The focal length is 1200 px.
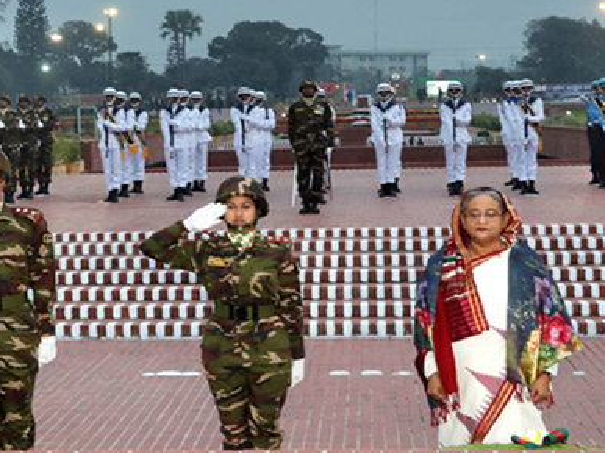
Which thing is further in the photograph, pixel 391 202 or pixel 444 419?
pixel 391 202

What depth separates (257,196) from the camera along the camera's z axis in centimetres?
580

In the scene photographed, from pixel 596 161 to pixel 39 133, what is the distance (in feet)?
29.8

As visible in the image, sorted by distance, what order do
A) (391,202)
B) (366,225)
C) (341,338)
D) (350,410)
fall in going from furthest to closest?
(391,202)
(366,225)
(341,338)
(350,410)

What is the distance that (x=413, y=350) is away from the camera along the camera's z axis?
35.8 ft

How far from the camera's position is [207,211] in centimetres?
567

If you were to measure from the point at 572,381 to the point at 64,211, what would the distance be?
32.1 ft

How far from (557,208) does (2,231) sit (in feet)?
37.1

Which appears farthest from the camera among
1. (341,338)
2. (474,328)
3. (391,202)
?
(391,202)

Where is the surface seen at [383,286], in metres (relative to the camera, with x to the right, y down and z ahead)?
(0.86, 0.64, 12.80)

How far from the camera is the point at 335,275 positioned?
1315cm

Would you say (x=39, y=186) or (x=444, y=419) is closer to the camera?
(x=444, y=419)

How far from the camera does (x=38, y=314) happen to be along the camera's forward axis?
19.7 ft

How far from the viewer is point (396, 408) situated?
8.56 metres

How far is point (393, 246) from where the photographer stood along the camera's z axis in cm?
1384

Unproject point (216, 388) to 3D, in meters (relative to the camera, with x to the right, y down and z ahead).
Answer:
(-0.42, 0.78, 5.81)

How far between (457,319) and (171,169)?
1440cm

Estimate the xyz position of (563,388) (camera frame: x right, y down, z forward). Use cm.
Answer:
(194, 121, 912)

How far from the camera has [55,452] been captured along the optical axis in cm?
352

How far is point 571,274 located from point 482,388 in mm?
8216

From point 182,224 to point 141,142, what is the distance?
14.2 metres

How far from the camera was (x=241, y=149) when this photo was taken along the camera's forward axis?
19394 mm

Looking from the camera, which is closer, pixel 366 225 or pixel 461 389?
pixel 461 389
